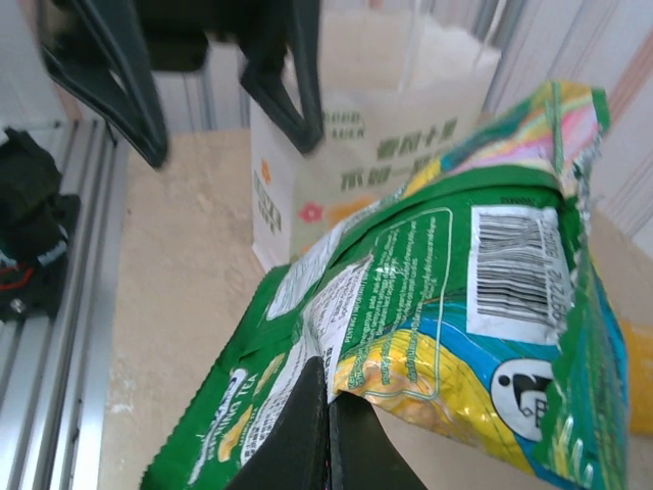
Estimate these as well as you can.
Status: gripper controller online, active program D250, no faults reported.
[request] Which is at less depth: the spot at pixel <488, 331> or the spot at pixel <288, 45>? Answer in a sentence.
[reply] Comparing the spot at pixel <488, 331> with the spot at pixel <288, 45>, the nearer to the camera is the spot at pixel <488, 331>.
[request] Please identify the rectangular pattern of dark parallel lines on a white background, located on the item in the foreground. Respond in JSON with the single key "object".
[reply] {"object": "barcode"}
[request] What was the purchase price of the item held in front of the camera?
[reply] The photo cannot show that.
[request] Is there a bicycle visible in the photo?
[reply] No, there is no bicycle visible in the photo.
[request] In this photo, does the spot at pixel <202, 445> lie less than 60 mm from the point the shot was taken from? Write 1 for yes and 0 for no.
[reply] 0
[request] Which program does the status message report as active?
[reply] Program D250.
